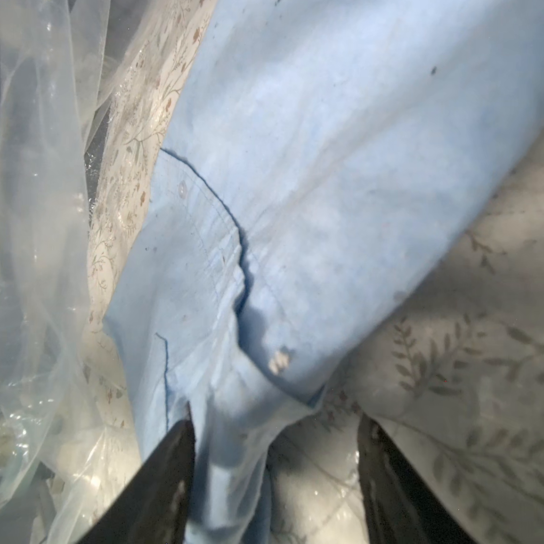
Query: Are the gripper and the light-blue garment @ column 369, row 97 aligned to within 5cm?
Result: no
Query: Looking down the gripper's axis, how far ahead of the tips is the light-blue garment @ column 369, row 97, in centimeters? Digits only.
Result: 5.2
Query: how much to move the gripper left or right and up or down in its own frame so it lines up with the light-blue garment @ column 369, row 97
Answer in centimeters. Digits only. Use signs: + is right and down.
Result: (2.9, -8.5)
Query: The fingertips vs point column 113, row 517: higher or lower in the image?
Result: higher
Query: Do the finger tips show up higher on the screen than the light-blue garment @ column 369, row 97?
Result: no
